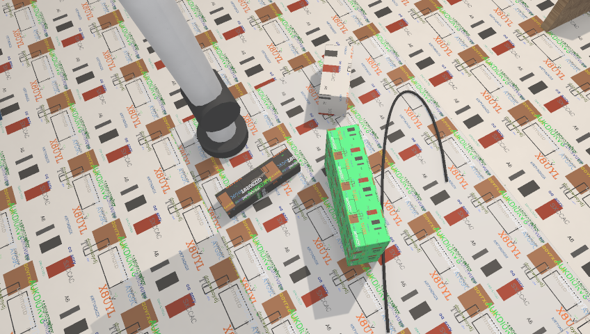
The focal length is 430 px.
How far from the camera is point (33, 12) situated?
193.2 cm

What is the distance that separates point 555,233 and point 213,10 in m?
1.599

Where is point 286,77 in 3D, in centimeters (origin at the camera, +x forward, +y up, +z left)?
(100.8, 20.8, 1.9)

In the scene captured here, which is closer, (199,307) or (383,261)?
(383,261)

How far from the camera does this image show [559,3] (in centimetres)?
167.8

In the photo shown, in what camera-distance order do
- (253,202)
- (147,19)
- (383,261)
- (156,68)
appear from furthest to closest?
1. (156,68)
2. (253,202)
3. (383,261)
4. (147,19)

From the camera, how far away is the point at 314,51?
1.794 meters

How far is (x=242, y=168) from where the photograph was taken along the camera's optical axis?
0.916m

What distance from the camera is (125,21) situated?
1.893 m

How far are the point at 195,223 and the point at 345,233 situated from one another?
2.808ft

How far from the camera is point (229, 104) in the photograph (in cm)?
77.8

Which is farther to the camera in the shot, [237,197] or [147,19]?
[237,197]

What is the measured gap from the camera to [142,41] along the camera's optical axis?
1.846 metres

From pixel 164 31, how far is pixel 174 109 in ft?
3.784

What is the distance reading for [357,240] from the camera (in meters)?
0.690

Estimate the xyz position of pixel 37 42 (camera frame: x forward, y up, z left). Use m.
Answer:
(1.861, 0.533, 1.107)

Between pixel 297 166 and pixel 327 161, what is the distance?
0.212 feet
